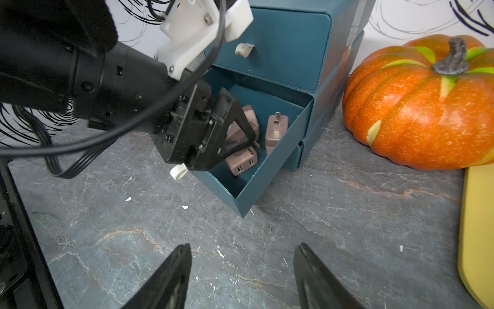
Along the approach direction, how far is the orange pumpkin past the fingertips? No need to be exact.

17 cm

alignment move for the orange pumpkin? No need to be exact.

right by 23 cm and up by 5 cm

